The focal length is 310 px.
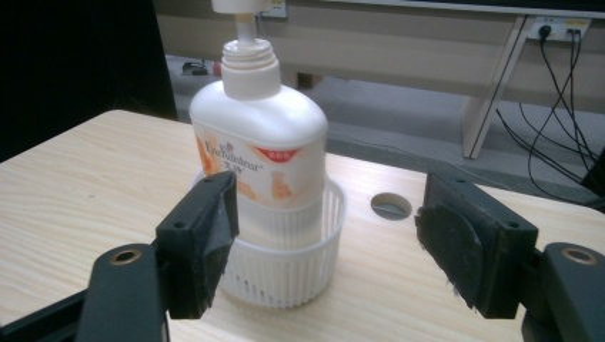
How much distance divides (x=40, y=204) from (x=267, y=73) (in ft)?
1.267

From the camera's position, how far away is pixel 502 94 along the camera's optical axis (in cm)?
136.7

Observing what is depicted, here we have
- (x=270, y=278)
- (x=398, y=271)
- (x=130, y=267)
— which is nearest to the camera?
(x=130, y=267)

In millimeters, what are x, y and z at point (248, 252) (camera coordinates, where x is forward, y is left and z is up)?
(221, 38, -59)

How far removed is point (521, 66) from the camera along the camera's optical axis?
1.277m

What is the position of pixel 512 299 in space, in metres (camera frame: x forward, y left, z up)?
(0.070, -0.048, -0.029)

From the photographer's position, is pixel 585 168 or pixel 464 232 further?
pixel 585 168

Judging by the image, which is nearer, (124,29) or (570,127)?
(124,29)

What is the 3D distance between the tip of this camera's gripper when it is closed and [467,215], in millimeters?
48

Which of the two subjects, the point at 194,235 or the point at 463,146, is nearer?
the point at 194,235

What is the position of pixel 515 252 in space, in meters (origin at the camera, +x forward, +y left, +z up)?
(0.067, -0.046, -0.018)

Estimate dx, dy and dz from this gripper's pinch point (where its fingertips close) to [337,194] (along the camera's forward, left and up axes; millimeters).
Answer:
(145, -20, -13)

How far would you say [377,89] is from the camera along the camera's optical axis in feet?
7.466

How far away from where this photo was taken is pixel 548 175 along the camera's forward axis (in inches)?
57.66

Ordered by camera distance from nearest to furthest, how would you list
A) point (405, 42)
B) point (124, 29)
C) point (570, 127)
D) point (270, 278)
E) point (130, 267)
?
point (130, 267) → point (270, 278) → point (124, 29) → point (405, 42) → point (570, 127)

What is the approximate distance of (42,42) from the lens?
1156 millimetres

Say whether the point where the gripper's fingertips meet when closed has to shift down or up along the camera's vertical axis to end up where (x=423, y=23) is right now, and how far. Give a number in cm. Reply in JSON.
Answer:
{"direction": "up", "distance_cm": 63.8}

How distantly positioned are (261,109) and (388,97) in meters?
2.137

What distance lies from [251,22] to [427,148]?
166.3 cm

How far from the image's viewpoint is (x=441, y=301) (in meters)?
0.285

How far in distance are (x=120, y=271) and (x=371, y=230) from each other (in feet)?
1.046

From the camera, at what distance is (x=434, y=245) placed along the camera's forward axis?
0.093 metres

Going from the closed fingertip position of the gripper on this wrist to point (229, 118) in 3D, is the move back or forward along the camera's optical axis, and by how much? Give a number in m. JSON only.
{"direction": "forward", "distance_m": 0.072}

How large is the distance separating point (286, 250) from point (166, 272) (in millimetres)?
160

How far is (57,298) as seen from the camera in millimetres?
287

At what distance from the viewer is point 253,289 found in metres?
0.260
